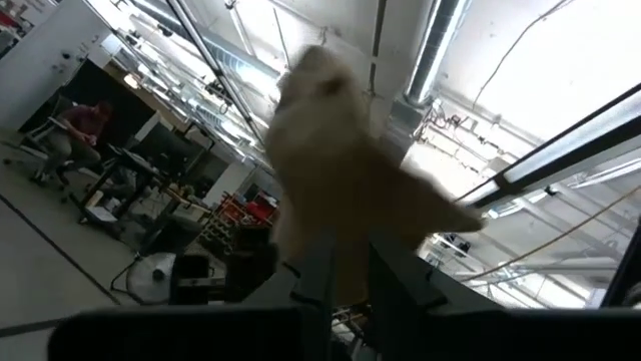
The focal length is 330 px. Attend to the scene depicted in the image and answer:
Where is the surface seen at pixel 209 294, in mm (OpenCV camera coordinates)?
(-123, 121, 351)

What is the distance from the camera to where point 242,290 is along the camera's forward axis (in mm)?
340

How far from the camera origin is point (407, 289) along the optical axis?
0.218ft

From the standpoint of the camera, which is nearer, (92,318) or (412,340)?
(92,318)

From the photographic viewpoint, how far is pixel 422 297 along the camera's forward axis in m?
0.062

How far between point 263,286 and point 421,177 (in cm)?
7.8

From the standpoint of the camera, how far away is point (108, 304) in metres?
2.834

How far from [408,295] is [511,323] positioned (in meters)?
0.031

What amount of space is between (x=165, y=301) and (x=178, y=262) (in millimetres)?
3213

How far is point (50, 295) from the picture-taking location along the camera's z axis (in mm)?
2465

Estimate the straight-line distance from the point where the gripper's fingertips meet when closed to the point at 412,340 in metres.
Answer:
0.047

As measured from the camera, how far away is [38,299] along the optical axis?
2348 millimetres

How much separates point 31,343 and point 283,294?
2805 millimetres

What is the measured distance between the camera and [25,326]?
2.074 m

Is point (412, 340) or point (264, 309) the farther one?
point (412, 340)

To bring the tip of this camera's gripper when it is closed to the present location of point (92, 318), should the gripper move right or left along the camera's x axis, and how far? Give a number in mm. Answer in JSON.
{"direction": "left", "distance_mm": 35}

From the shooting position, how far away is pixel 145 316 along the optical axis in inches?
1.39

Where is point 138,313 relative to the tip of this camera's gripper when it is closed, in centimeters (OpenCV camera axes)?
(-3.0, -0.5, -7.4)

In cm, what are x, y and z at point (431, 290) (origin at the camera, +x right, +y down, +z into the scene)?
(2.1, 2.1, 6.4)

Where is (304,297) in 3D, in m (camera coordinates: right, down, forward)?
(-0.003, 0.022, 0.061)

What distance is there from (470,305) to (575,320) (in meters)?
0.023

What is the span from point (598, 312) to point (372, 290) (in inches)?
2.44

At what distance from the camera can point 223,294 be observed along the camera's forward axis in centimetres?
35.1
